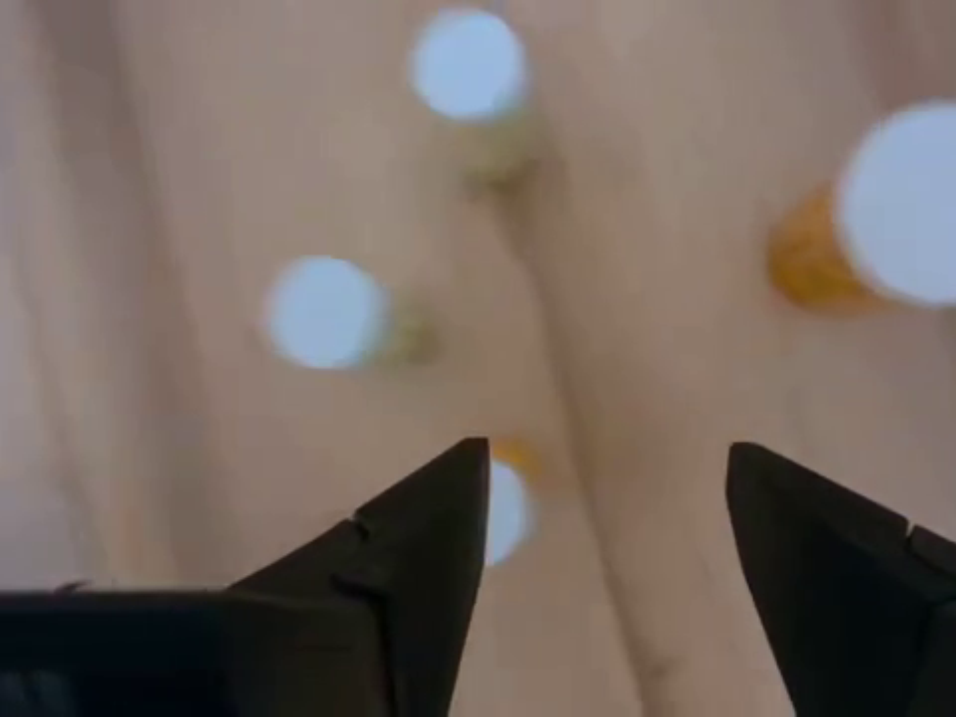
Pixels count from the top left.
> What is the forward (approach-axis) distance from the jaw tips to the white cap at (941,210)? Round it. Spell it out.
five centimetres
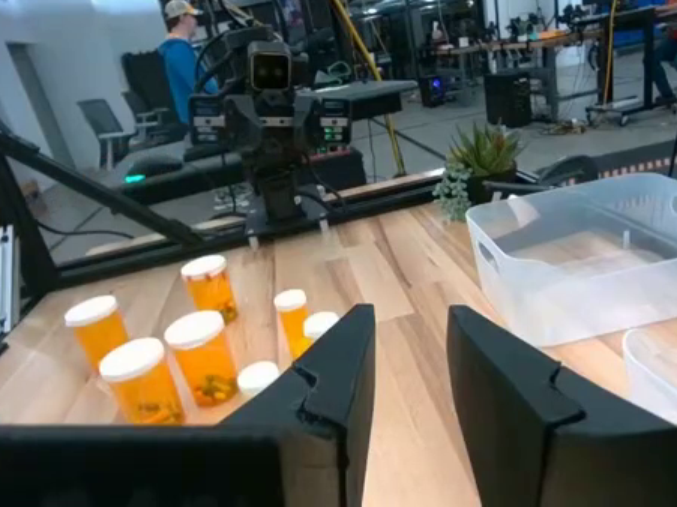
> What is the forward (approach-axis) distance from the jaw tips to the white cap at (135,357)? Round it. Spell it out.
twenty centimetres
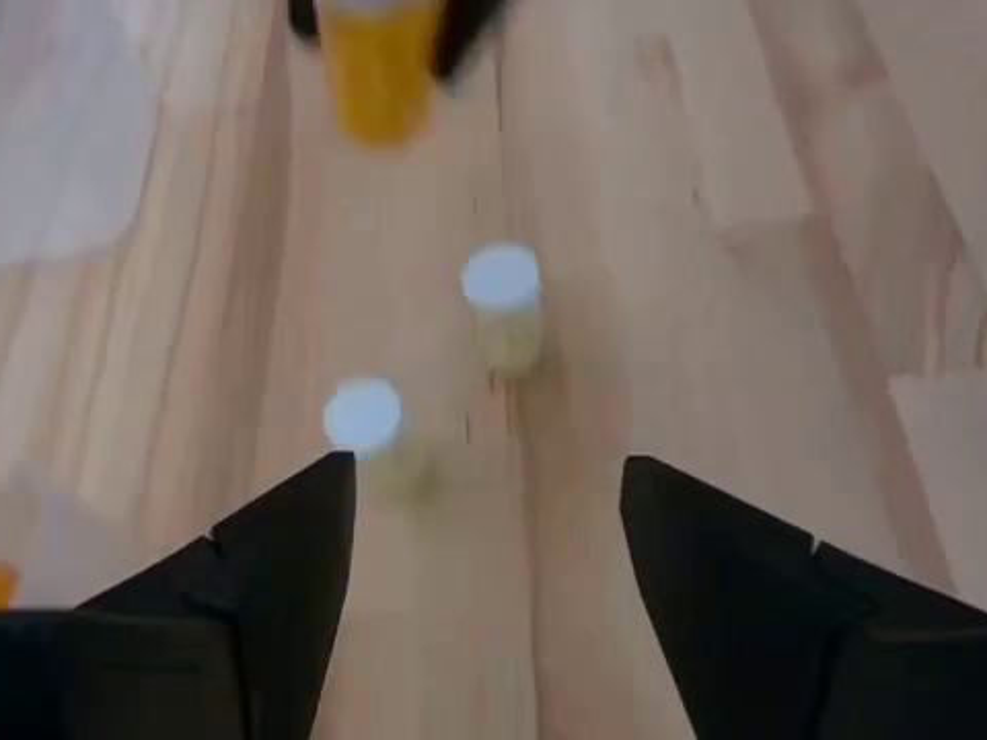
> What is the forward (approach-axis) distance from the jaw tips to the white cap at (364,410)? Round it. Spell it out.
ten centimetres
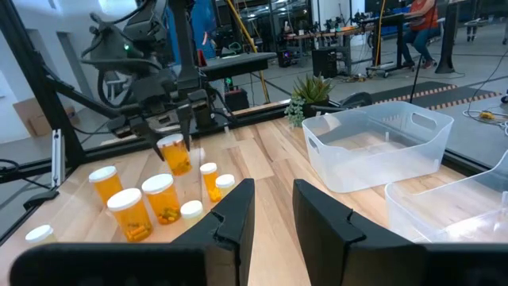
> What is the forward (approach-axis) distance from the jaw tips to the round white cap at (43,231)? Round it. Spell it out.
sixteen centimetres
